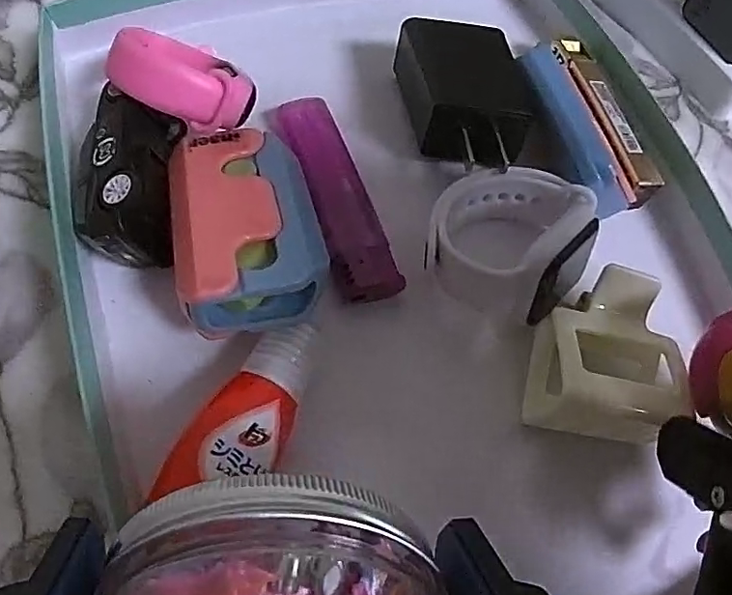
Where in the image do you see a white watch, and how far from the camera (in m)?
(510, 224), 0.210 m

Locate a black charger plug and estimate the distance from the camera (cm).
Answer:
[462, 94], 19.2 cm

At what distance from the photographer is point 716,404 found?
147 millimetres

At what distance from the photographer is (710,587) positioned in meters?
0.09

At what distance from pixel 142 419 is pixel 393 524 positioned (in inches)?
3.84

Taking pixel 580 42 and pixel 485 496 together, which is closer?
pixel 485 496

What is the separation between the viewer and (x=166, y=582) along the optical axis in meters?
0.08

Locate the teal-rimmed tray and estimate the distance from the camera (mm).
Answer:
(66, 176), 176 mm

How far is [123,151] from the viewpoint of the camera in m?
0.16

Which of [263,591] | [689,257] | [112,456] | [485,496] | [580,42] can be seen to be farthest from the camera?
[580,42]

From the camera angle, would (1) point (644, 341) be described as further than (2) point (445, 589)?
Yes

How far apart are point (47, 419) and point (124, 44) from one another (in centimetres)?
12.3

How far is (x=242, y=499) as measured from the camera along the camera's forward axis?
0.09 meters

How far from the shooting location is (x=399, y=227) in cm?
20.3

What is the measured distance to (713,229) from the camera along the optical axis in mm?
207

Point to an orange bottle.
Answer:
(230,437)

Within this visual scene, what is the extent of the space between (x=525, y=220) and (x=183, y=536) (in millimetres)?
166

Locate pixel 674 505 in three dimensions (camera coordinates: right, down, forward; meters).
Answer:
(0.112, 0.068, 0.180)

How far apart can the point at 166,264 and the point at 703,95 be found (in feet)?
0.93

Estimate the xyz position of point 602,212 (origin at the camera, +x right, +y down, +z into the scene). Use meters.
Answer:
(0.088, -0.033, 0.207)

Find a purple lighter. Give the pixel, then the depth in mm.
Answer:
(341, 205), 192 mm

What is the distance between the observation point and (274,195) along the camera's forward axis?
0.17 meters

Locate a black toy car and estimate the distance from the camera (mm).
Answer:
[119,176], 159 mm
